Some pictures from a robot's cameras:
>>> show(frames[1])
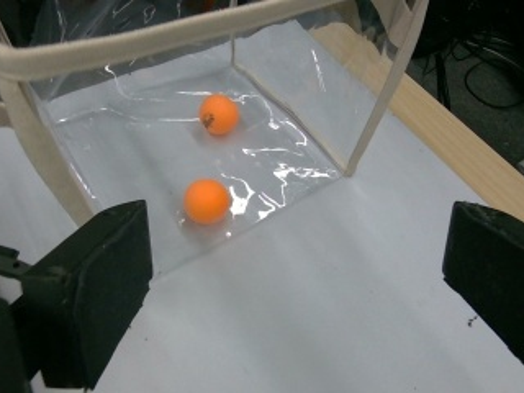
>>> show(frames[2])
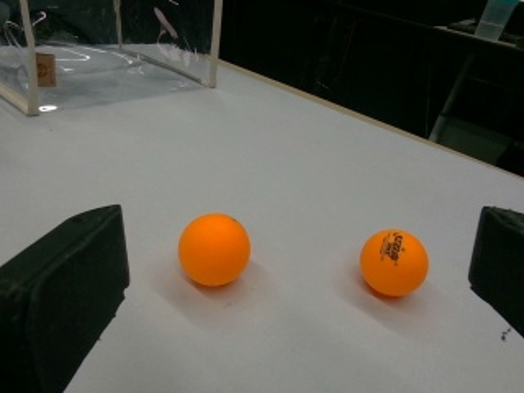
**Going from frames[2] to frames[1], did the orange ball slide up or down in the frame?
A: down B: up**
B

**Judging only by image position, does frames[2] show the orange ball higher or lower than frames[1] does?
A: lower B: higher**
A

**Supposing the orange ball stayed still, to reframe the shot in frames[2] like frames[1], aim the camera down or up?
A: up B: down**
B

